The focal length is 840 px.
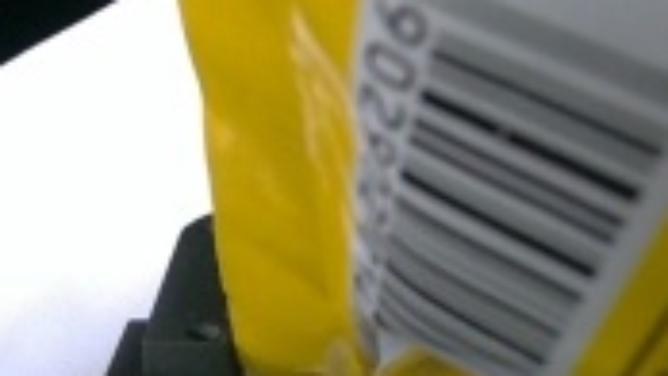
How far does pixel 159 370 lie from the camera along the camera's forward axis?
82 millimetres

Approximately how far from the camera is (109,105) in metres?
0.35

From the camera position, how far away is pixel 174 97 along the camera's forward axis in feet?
1.11

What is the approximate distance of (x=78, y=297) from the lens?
0.916ft

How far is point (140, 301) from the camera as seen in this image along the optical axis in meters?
0.27

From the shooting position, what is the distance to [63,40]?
1.294 ft

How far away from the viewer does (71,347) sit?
0.27 meters

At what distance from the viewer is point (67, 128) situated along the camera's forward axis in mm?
345

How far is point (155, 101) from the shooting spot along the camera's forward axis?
13.46 inches
